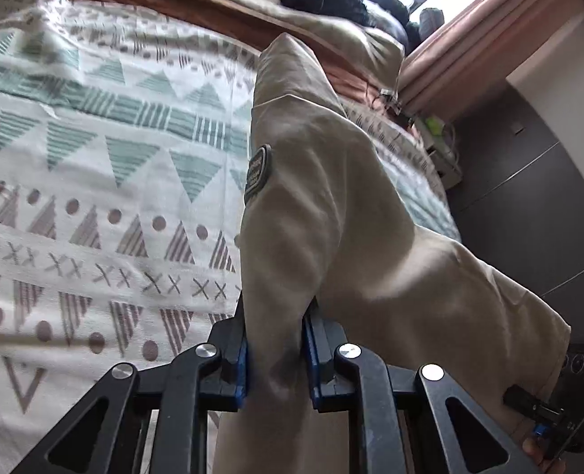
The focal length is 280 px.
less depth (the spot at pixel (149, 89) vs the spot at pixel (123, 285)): the spot at pixel (123, 285)
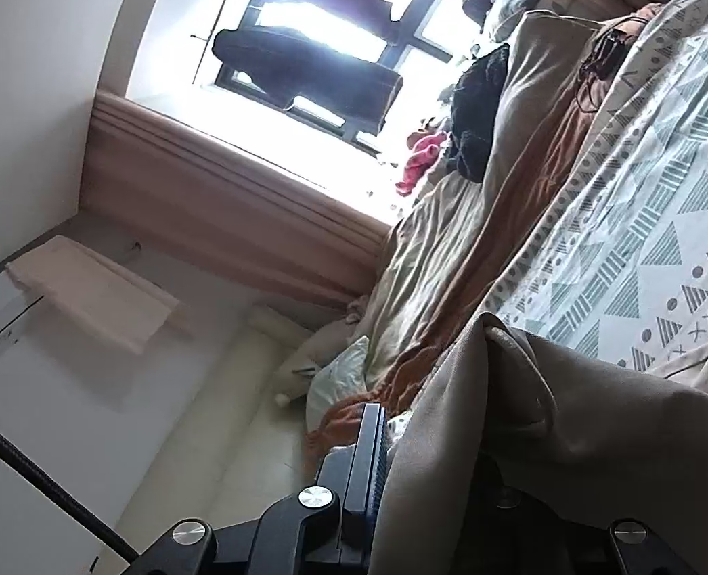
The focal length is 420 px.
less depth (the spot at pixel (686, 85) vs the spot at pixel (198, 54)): the spot at pixel (686, 85)
